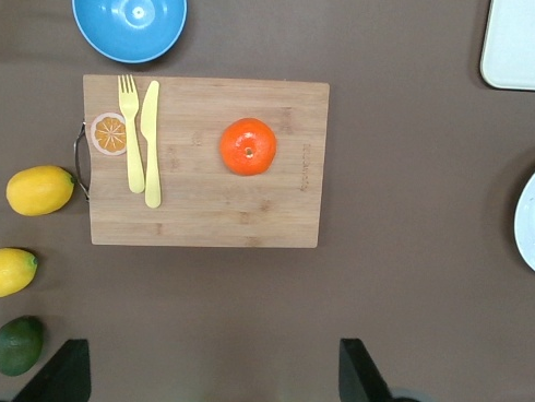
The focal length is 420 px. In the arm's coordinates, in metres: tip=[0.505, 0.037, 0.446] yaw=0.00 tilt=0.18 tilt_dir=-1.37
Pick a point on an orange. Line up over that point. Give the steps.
Orange: at (247, 142)
Where the gripper would land: (222, 155)
Offset right in the image ≈ 0.032 m
Offset up in the image ≈ 0.017 m
Image right, in the arm's axes = (cos(yaw), sin(yaw)) = (cos(0.00), sin(0.00)) = (1.000, 0.000)
Image up, in the arm's axes = (-sin(yaw), cos(yaw)) = (0.000, 1.000)
Move = offset right × image right + offset up × image up = 0.032 × (1.000, 0.000) + 0.017 × (0.000, 1.000) = (0.032, 0.017) m
Goal = tip + move = (0.505, 0.037) + (0.032, 0.017) = (0.537, 0.054) m
Distance to move = √(0.032² + 0.017²) = 0.036 m
Lined up before the move (within 0.02 m)? 0.036 ≥ 0.02, so no
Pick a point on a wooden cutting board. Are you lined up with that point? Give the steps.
Wooden cutting board: at (213, 208)
Where the gripper would land: (222, 155)
Offset right in the image ≈ -0.016 m
Offset up in the image ≈ -0.083 m
Image right, in the arm's axes = (cos(yaw), sin(yaw)) = (cos(0.00), sin(0.00)) = (1.000, 0.000)
Image up, in the arm's axes = (-sin(yaw), cos(yaw)) = (0.000, 1.000)
Move = offset right × image right + offset up × image up = -0.016 × (1.000, 0.000) + (-0.083) × (0.000, 1.000) = (-0.016, -0.083) m
Goal = tip + move = (0.505, 0.037) + (-0.016, -0.083) = (0.489, -0.046) m
Distance to move = √((-0.016)² + (-0.083)²) = 0.085 m
Lined up (within 0.02 m)? 0.085 ≥ 0.02, so no
